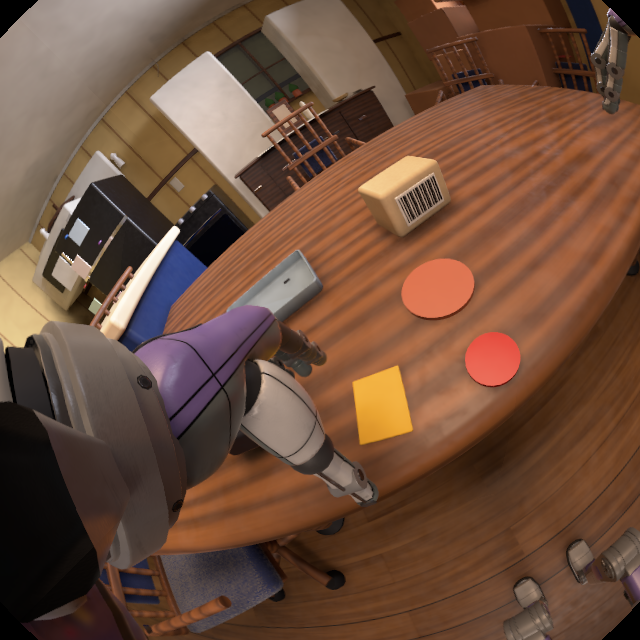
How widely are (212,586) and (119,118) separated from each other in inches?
168.18

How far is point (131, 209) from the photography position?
2.112 m

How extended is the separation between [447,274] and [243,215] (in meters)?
3.141

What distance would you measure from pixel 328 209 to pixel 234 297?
347 millimetres

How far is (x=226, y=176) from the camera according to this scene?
2463 mm

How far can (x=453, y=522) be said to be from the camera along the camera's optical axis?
59.2cm

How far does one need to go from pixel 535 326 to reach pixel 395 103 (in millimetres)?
3536

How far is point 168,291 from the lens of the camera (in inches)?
44.43

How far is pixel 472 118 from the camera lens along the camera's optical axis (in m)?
0.555

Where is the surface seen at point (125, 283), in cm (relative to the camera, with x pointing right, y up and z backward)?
(-225.3, 42.3, -236.3)

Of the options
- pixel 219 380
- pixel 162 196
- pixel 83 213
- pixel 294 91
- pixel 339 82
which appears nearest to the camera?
pixel 219 380

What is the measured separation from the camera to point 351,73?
1996 millimetres

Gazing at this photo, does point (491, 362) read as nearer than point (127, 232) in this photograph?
Yes

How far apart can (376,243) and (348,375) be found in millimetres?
251

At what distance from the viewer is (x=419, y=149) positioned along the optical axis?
592 millimetres

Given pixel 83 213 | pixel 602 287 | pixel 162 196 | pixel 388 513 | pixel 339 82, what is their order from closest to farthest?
pixel 602 287, pixel 388 513, pixel 83 213, pixel 339 82, pixel 162 196

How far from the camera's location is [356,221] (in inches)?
20.76

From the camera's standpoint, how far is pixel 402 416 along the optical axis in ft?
0.792

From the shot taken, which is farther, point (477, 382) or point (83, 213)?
point (83, 213)

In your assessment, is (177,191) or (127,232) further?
(177,191)

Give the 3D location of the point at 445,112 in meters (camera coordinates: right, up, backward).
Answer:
(0.500, 0.827, -0.700)

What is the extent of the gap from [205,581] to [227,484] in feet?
1.834

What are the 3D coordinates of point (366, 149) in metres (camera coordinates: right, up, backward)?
(0.180, 0.660, -0.832)
